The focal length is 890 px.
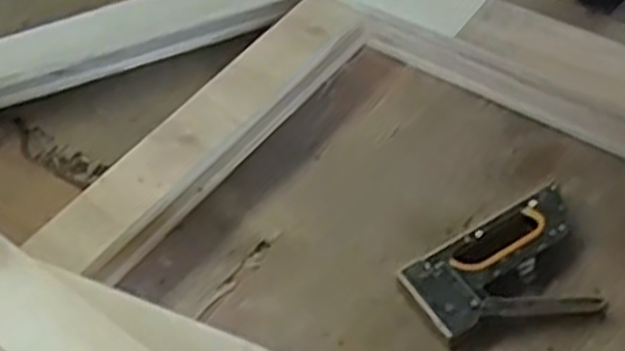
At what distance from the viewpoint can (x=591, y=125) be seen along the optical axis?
33.82 inches

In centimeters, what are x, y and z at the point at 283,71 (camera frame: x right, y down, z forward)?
(-2.9, -10.4, 89.3)

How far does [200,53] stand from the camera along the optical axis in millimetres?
1017

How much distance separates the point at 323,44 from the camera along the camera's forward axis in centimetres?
92.5

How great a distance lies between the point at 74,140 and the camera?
966 millimetres

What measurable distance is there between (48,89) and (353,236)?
409mm

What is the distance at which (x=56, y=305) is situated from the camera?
0.716 meters

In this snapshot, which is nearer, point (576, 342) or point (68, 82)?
point (576, 342)

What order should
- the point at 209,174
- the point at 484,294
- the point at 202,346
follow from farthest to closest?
the point at 209,174, the point at 484,294, the point at 202,346

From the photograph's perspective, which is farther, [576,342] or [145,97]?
[145,97]

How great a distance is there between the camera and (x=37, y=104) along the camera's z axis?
1017 mm

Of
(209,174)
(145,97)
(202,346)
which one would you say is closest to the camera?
(202,346)

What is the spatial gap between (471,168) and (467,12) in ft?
0.523

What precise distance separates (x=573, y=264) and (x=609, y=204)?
8.5 cm

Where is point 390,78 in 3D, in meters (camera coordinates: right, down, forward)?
(0.083, -0.105, 0.962)

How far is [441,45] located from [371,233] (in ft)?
0.718

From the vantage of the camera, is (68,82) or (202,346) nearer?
(202,346)

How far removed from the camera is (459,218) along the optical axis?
85.0 cm

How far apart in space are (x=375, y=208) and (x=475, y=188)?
0.324 feet

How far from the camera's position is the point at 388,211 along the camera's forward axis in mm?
848

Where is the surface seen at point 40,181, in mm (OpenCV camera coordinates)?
(-285, 7, 923)

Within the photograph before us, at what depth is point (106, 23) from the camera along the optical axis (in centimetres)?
101.5

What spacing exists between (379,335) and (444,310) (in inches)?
2.62
